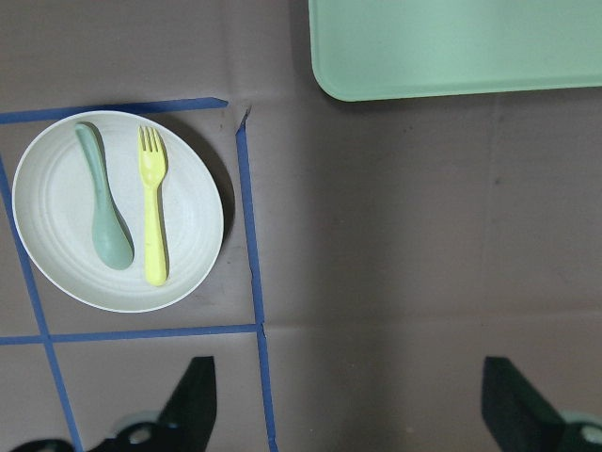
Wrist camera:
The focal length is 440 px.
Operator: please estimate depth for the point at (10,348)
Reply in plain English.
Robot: From the lens, the point at (10,348) is about 0.499 m away.
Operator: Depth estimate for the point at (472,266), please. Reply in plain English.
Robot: Along the camera's viewing axis, the point at (472,266) is 0.461 m out.
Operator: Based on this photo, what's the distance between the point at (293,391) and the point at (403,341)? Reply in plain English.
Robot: Taking depth into account, the point at (293,391) and the point at (403,341) are 0.142 m apart.
